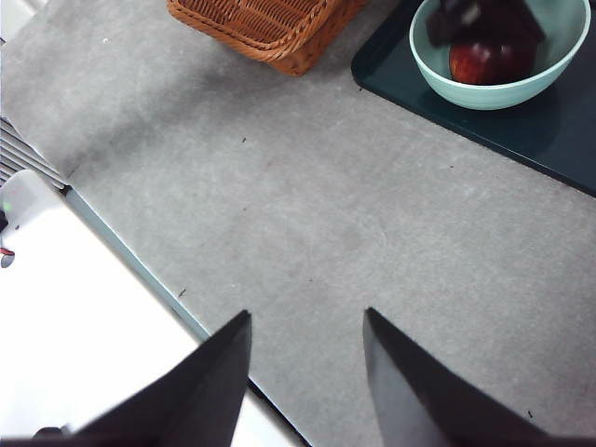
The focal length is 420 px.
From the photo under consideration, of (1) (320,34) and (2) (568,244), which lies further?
(1) (320,34)

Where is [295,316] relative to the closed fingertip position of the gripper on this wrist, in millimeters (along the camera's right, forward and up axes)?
(-9, 202, -43)

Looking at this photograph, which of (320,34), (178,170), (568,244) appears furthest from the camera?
(178,170)

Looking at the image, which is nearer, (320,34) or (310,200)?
(310,200)

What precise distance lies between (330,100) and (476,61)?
138 mm

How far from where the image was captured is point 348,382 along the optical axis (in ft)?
0.966

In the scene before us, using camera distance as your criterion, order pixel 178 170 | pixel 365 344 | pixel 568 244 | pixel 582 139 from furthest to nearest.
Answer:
pixel 178 170 > pixel 582 139 > pixel 568 244 > pixel 365 344

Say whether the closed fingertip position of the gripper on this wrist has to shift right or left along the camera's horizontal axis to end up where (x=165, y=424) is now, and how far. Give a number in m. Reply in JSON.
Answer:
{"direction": "left", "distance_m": 0.024}

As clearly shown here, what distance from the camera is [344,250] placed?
1.094 ft

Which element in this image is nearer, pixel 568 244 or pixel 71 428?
pixel 568 244

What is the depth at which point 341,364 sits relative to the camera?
0.986ft

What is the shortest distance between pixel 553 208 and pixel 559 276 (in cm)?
4.9

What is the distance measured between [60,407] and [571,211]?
43.0 centimetres

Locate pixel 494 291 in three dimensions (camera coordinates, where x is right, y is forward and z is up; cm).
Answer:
(12.9, 28.8, -4.7)

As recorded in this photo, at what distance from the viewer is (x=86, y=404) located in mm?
350

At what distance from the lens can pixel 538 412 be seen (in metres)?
0.253

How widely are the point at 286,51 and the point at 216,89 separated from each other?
126 mm

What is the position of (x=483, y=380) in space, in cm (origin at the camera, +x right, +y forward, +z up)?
(11.4, 26.9, -10.1)

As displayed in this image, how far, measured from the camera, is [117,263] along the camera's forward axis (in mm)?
404

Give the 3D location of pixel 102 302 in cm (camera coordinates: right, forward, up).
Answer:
(-18.7, 38.9, -7.4)

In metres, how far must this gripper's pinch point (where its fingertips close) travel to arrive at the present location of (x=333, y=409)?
0.196

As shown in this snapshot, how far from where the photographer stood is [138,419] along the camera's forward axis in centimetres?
7.1

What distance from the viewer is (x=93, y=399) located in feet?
1.148

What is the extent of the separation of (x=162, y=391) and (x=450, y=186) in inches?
11.44

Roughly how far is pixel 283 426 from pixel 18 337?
0.282 metres

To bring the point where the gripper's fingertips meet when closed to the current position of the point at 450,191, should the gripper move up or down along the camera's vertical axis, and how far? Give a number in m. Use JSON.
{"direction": "up", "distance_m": 0.053}

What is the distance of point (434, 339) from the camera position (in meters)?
0.288
